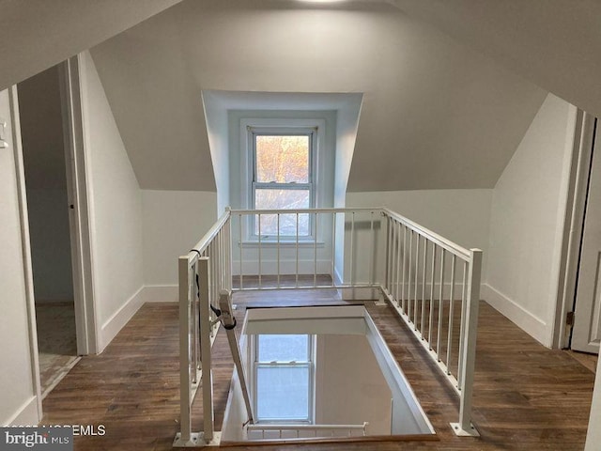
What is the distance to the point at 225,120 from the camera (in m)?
4.08

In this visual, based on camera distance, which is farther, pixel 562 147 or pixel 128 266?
pixel 128 266

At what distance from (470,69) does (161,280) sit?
295cm

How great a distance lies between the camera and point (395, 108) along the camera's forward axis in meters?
2.98

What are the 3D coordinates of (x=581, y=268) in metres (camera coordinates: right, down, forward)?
(1.82, 0.28, 2.65)

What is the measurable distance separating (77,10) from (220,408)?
1.76 m

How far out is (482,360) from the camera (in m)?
2.62

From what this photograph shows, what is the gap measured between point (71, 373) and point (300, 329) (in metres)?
1.69

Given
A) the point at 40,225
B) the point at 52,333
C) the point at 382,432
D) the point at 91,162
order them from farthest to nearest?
the point at 382,432 > the point at 40,225 > the point at 52,333 > the point at 91,162

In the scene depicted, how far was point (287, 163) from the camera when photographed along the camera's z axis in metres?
4.35

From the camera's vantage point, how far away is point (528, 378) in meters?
2.39

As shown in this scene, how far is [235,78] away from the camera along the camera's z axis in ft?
9.08

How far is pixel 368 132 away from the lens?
3127mm

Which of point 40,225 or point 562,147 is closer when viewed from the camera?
point 562,147

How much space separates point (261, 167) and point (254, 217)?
540 mm

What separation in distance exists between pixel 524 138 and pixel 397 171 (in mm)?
982

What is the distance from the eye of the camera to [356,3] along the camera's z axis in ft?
7.73

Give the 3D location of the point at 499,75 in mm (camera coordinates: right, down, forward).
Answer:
(1352, -1020, 2785)

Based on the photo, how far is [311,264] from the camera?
4.48 m

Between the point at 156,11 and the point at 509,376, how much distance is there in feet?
8.64

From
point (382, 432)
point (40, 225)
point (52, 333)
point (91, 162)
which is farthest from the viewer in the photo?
point (382, 432)

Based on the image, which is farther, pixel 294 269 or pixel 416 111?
pixel 294 269

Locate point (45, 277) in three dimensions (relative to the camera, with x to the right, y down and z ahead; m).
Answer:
(-2.31, 0.47, 3.71)
